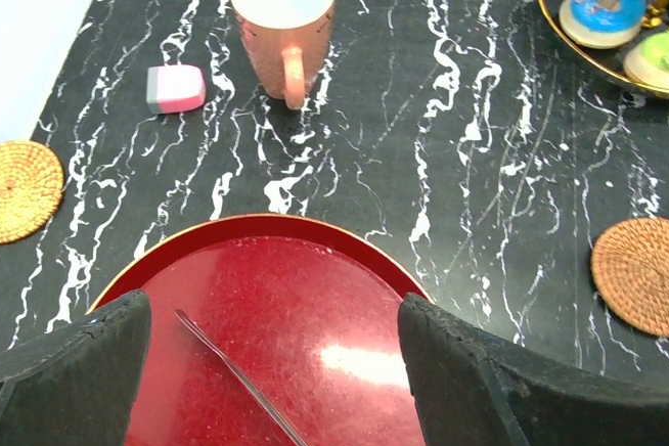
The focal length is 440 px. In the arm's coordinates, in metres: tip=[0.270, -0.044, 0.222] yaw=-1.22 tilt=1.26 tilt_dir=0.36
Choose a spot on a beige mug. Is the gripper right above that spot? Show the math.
Beige mug: pixel (285, 26)
Where the gripper would land: (289, 371)
Offset right in the picture ≈ 0.002 m
Offset up in the picture ≈ 0.239 m
Picture right, in the arm's axes = (cos(yaw), sin(yaw)) = (cos(-1.22), sin(-1.22)) = (0.344, -0.939)
Picture up, in the arm's axes = (-sin(yaw), cos(yaw)) = (0.939, 0.344)
Move = offset right × picture right + offset up × picture up = 0.002 × (0.344, -0.939) + 0.239 × (0.939, 0.344) = (0.225, 0.080) m
Target = tip + move = (0.270, -0.044) + (0.225, 0.080) = (0.495, 0.036) m
Length of the move = √(0.225² + 0.080²) = 0.239 m
Lined up (within 0.02 m)? 0.239 ≥ 0.02, so no
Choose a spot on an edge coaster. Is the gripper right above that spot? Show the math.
Edge coaster: pixel (656, 265)
Where the gripper would land: (289, 371)
Offset right in the picture ≈ 0.291 m
Offset up in the picture ≈ 0.077 m
Picture right, in the arm's axes = (cos(yaw), sin(yaw)) = (cos(-1.22), sin(-1.22)) = (0.344, -0.939)
Picture up, in the arm's axes = (-sin(yaw), cos(yaw)) = (0.939, 0.344)
Move = offset right × picture right + offset up × picture up = 0.291 × (0.344, -0.939) + 0.077 × (0.939, 0.344) = (0.172, -0.247) m
Target = tip + move = (0.270, -0.044) + (0.172, -0.247) = (0.442, -0.291) m
Length of the move = √(0.172² + (-0.247)²) = 0.301 m
Lined up (within 0.02 m)? 0.301 ≥ 0.02, so no
